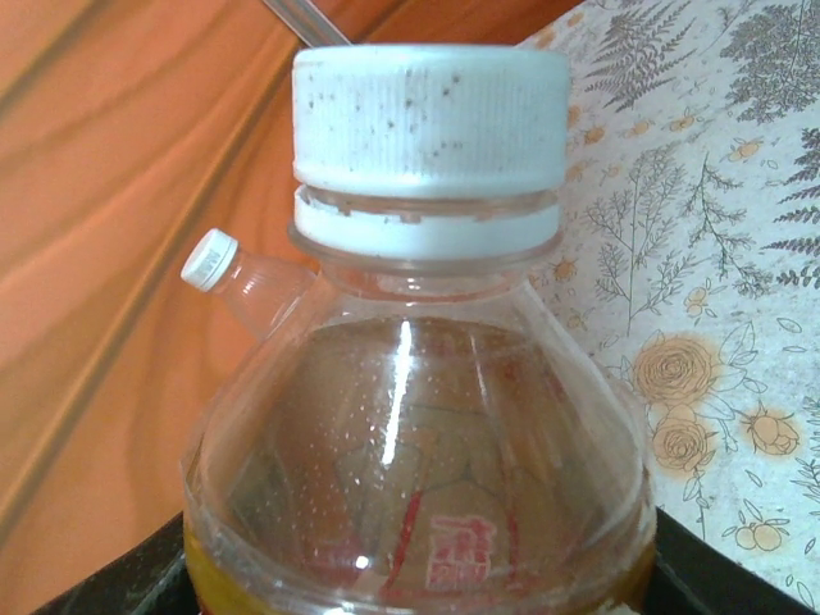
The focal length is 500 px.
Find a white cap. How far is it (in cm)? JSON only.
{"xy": [206, 265], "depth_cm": 31.0}
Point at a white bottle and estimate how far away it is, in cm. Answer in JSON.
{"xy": [254, 282], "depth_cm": 32.9}
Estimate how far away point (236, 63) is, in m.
0.668
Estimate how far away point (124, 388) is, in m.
0.524
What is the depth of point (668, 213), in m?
0.326
